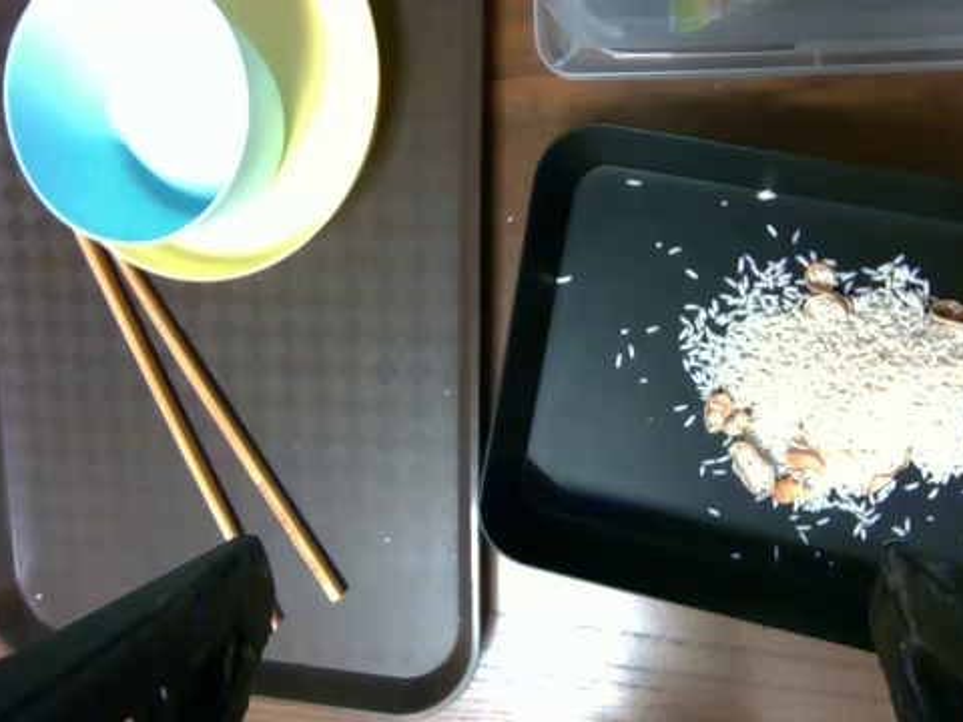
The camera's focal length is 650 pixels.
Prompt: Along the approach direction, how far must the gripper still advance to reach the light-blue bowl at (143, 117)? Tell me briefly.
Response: Still 0.271m.

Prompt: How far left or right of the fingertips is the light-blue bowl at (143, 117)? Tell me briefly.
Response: Around 0.213m left.

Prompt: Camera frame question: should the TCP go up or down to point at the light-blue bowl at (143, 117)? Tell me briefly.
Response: I'd say up.

